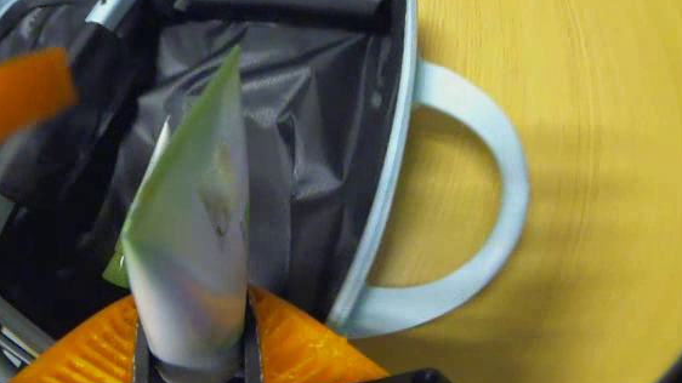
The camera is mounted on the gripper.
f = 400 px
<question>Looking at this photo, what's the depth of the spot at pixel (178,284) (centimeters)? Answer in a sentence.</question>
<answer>The depth of the spot at pixel (178,284) is 7.8 cm.</answer>
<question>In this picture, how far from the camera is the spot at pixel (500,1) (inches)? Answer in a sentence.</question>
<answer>The depth of the spot at pixel (500,1) is 11.9 in.</answer>
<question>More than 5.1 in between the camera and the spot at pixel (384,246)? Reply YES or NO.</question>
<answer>YES</answer>
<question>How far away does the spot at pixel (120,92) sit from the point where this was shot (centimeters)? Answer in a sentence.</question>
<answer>Looking through the camera, the spot at pixel (120,92) is about 24.6 cm away.</answer>
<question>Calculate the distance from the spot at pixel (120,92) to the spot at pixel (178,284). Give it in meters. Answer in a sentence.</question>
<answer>A string stretched from the spot at pixel (120,92) to the spot at pixel (178,284) would measure 0.237 m.</answer>
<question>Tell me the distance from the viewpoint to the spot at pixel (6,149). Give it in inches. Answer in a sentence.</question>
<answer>The range from the camera to the spot at pixel (6,149) is 7.2 in.</answer>
